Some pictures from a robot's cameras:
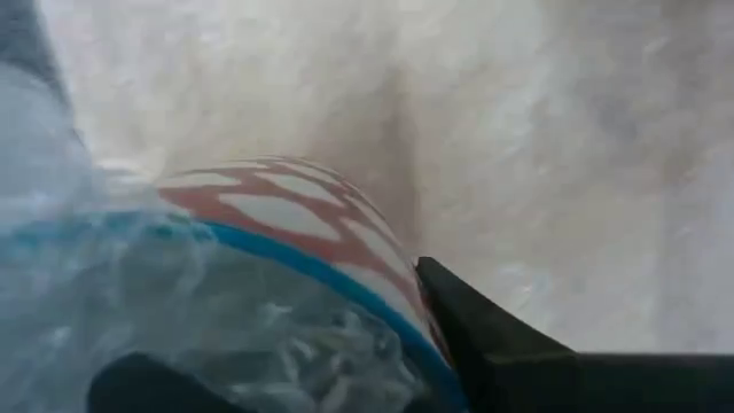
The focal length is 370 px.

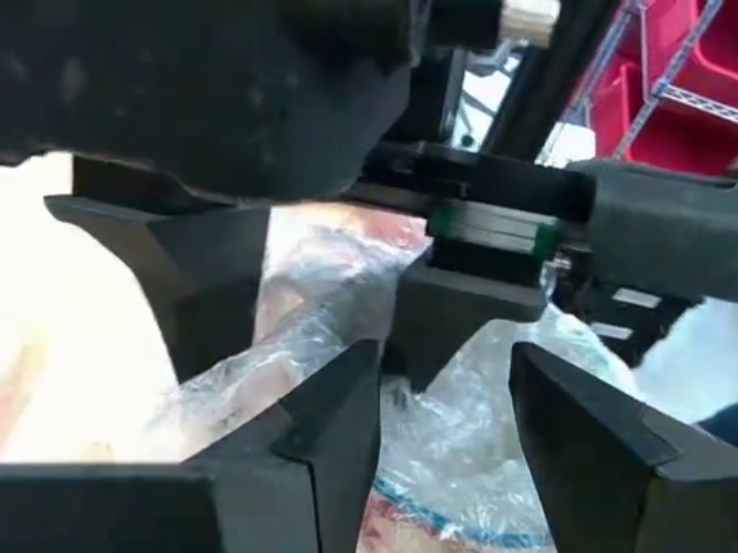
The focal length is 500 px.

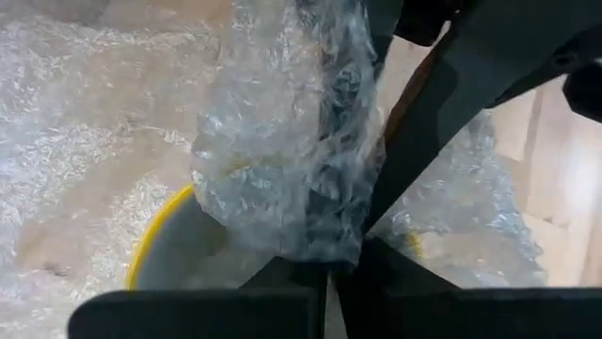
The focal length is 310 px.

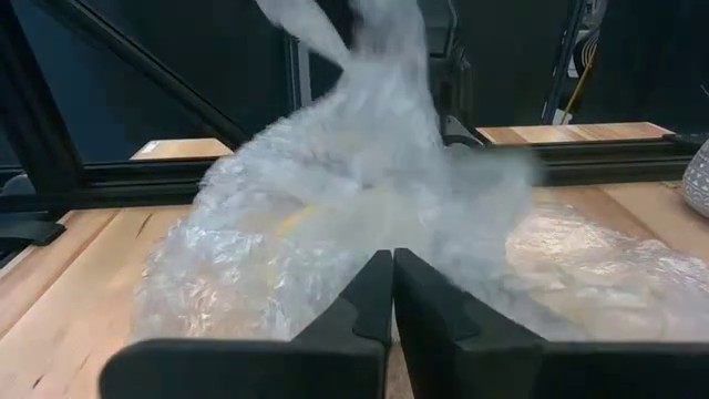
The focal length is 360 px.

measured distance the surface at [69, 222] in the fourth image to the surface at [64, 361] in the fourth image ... 16.9 centimetres
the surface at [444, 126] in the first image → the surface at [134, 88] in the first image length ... 13.3 centimetres
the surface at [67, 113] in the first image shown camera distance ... 16.7 centimetres
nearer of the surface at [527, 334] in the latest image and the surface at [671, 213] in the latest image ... the surface at [527, 334] in the latest image
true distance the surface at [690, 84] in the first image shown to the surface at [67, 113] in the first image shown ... 25.5 centimetres
